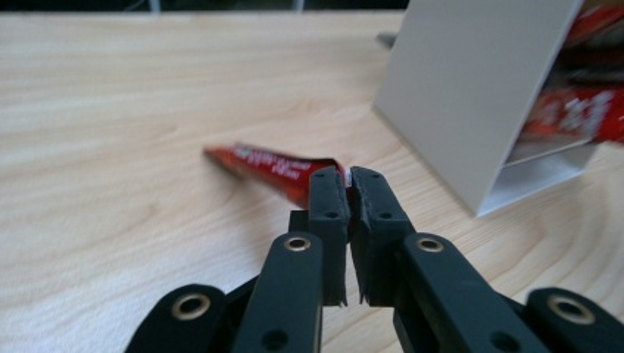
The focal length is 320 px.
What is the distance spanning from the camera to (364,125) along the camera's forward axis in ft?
0.837

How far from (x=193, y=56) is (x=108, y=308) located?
21.5 cm

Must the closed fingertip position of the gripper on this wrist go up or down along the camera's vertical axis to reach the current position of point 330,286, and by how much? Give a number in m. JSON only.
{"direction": "down", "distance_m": 0.020}

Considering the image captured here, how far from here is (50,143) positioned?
0.184 m

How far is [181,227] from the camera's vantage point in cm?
16.3

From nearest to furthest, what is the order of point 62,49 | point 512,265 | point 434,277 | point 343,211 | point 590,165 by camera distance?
point 434,277 < point 343,211 < point 512,265 < point 62,49 < point 590,165

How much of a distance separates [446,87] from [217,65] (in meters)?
0.185

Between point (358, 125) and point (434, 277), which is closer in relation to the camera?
point (434, 277)

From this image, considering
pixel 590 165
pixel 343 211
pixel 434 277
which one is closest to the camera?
pixel 434 277

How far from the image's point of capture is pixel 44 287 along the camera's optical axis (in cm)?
13.3

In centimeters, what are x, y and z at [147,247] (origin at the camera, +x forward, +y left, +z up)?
(15.3, 7.9, -3.4)

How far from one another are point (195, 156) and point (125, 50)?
0.453 ft

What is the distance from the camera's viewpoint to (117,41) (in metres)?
0.268

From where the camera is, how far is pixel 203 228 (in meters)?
0.166

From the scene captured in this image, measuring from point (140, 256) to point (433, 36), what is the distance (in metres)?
0.211

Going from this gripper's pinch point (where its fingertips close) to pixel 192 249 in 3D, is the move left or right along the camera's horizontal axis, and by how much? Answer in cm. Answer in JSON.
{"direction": "left", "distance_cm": 6.9}

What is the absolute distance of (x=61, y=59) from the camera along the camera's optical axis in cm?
23.7

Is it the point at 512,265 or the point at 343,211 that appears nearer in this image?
the point at 343,211

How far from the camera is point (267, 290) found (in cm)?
5.8

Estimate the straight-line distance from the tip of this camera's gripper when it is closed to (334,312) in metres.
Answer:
0.066

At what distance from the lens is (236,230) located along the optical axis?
169mm

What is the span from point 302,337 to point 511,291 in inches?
6.87

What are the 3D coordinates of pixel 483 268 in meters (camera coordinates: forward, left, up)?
(0.183, -0.098, -0.053)

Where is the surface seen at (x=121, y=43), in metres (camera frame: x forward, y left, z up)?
(0.268, 0.162, 0.113)

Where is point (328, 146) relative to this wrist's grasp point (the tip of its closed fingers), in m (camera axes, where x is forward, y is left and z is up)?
(0.116, -0.002, 0.029)

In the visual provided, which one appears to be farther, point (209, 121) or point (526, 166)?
point (526, 166)

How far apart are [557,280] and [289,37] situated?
0.307 m
